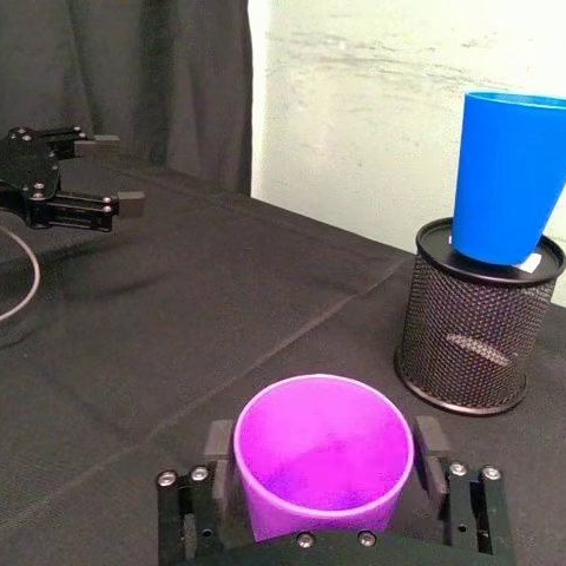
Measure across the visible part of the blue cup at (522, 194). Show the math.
Real size ≈ 9.2 cm
Opposite edges: (515, 265), (533, 96)
Apparent size = √((533 − 515)² + (265 − 96)²) = 170 px
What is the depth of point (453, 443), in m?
0.267
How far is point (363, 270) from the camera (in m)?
0.456
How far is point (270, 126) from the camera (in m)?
0.952
